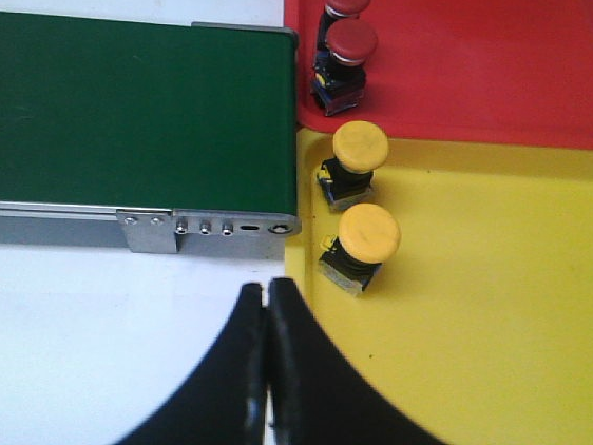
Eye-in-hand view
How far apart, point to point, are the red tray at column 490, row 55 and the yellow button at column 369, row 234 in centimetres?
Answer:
27.0 centimetres.
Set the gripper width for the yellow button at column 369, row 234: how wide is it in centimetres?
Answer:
3.6 centimetres.
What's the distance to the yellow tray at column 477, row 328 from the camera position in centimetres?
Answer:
36.2 centimetres.
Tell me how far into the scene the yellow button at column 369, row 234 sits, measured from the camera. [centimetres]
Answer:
30.9 centimetres.
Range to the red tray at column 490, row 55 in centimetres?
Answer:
48.3 centimetres.
